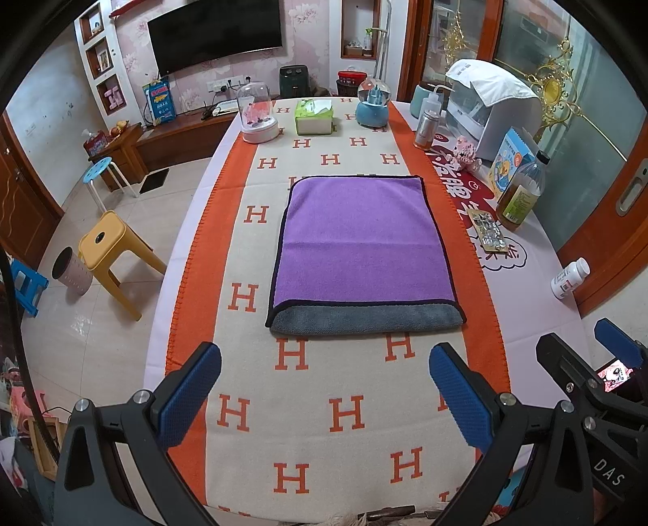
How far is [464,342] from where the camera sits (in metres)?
0.327

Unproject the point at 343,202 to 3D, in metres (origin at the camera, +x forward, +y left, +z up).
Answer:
(0.466, -0.041, 0.137)

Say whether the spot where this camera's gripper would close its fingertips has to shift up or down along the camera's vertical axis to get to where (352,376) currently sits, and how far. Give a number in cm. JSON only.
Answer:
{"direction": "down", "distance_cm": 10.2}

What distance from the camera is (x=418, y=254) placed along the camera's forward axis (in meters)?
0.405

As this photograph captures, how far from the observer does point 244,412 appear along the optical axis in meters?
0.282

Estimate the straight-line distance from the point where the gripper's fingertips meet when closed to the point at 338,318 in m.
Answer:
0.211

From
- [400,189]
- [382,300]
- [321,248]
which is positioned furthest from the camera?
[400,189]

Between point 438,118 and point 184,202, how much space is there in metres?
1.710

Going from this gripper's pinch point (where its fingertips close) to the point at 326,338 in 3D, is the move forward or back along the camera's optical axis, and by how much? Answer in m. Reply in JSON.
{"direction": "forward", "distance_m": 0.208}

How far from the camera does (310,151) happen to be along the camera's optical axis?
57.3 cm

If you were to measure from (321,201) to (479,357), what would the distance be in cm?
39.3

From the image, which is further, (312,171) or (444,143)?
(444,143)

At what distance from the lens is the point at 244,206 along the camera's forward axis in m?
0.472

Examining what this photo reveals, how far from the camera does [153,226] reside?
1.476m

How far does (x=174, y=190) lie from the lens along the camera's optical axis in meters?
1.661

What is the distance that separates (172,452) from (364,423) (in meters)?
0.280

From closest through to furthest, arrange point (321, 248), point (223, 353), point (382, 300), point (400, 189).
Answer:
point (223, 353)
point (382, 300)
point (321, 248)
point (400, 189)

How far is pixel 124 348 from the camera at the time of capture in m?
1.031

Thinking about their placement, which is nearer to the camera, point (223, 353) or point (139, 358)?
point (223, 353)

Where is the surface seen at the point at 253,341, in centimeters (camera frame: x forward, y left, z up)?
(33.5, 9.7, -9.6)

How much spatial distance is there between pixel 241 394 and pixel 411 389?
0.230 meters

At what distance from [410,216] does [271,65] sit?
2.024 meters

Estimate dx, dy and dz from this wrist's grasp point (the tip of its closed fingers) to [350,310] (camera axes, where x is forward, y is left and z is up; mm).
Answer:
(217, -40, -16)

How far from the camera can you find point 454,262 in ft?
1.320

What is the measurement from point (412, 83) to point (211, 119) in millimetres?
1507

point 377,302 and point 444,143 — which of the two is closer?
point 377,302

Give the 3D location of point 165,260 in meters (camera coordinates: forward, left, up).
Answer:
(1.326, 0.978, 0.084)
